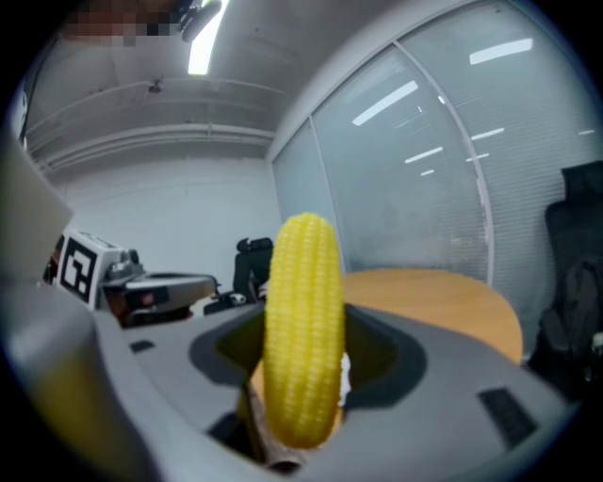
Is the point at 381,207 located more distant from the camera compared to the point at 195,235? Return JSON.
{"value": false}
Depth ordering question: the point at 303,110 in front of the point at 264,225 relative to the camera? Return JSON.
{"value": true}
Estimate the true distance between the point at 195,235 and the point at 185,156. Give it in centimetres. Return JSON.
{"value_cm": 133}
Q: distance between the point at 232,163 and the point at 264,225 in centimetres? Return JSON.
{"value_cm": 121}
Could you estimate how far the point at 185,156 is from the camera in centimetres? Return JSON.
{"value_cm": 169}
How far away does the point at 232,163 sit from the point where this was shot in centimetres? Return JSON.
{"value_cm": 207}
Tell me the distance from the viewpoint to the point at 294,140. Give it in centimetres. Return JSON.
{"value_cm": 162}
